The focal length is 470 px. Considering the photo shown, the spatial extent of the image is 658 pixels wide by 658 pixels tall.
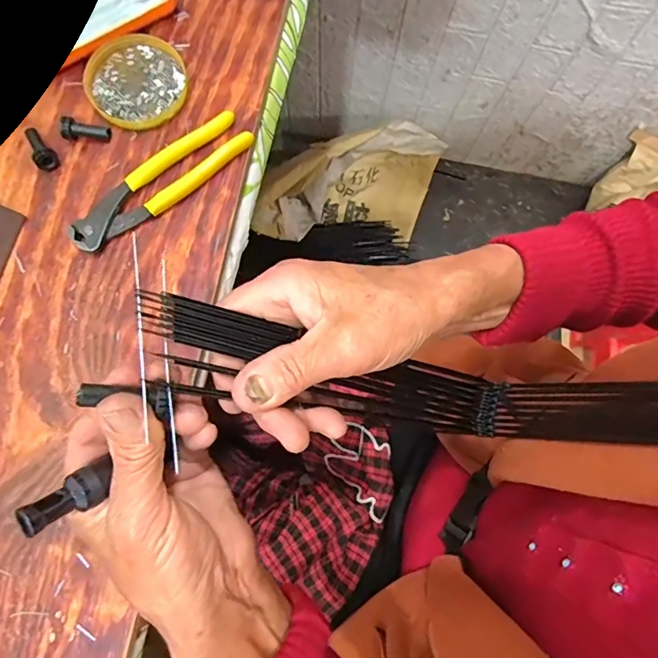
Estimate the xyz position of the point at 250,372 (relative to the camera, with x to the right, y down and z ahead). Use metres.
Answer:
(-0.037, 0.021, 0.225)

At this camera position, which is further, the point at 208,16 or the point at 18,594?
the point at 208,16

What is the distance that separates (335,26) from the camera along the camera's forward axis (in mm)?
906

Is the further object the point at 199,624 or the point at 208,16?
the point at 208,16

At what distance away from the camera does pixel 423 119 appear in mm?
1112

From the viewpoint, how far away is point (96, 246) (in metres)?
0.372

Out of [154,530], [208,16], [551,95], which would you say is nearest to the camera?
[154,530]

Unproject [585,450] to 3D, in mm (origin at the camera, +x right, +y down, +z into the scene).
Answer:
(127, 60, 233)

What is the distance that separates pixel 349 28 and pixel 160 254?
0.755 meters

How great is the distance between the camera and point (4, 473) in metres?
0.348

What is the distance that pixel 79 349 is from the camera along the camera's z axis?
36.8 cm

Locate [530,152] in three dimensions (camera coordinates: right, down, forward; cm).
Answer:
(49.3, -43.1, 115.2)

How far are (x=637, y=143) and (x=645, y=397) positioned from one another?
106.7 cm

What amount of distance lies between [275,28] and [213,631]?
1.531 feet

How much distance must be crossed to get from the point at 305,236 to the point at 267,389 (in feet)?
3.073

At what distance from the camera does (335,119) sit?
119.6cm

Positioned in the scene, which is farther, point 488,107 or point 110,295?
point 488,107

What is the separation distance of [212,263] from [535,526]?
29.3cm

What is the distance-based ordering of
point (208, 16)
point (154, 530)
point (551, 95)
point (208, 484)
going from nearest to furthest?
point (154, 530)
point (208, 484)
point (208, 16)
point (551, 95)

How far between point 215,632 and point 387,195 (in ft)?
3.663

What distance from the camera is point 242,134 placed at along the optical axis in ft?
1.296

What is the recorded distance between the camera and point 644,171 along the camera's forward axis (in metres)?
1.029

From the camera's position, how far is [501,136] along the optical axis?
3.683 feet
